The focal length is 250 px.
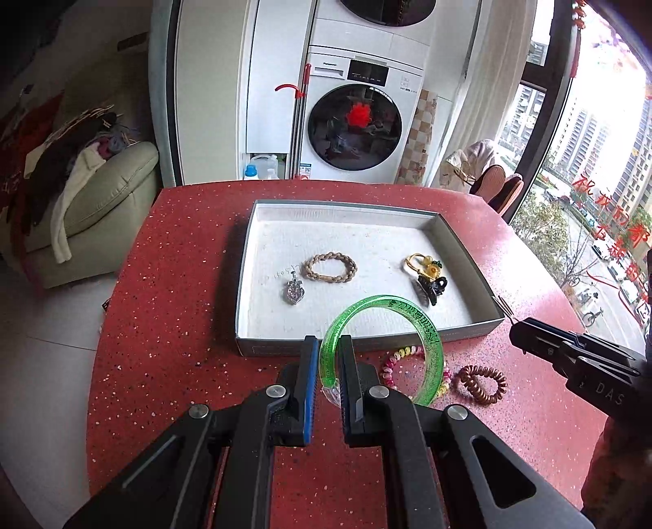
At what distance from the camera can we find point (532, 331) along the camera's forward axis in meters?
0.127

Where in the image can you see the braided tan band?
(331, 265)

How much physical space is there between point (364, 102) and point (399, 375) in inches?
49.36

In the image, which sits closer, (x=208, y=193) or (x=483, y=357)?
(x=483, y=357)

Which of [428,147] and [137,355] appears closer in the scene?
[137,355]

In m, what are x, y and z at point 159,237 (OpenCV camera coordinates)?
(-0.248, -0.059, 0.304)

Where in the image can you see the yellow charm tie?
[424,263]

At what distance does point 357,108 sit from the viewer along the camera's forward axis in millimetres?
1035

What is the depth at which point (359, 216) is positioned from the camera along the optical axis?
365 millimetres

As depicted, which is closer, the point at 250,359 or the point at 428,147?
the point at 250,359

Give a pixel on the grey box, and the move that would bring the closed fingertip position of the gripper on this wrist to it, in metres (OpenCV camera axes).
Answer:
[363,346], offset (0.031, 0.027, 0.089)

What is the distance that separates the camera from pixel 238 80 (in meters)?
0.657

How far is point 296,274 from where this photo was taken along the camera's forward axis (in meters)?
0.285

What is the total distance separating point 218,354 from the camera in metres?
0.211

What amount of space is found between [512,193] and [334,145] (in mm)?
905

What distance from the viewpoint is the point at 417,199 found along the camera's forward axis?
478mm

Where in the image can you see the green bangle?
[415,320]

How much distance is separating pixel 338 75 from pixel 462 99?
2.738ft

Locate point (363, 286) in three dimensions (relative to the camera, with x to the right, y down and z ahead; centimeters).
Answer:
(4.0, 0.9, 28.7)

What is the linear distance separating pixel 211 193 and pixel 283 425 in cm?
42.6

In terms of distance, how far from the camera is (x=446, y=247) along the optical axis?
362mm
